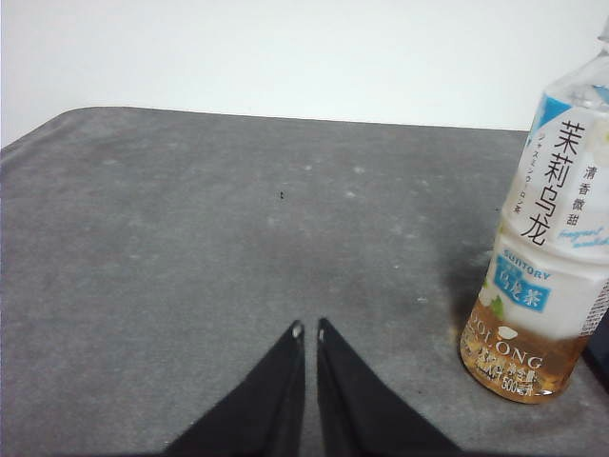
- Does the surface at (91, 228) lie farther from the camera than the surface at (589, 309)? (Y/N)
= Y.
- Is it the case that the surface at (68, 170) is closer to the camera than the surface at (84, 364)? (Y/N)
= N.
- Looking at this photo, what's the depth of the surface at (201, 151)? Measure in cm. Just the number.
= 57.1
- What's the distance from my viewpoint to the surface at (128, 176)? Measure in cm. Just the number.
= 49.5
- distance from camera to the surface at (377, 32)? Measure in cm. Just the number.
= 64.9
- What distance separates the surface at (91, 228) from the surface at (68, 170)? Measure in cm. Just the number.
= 14.4
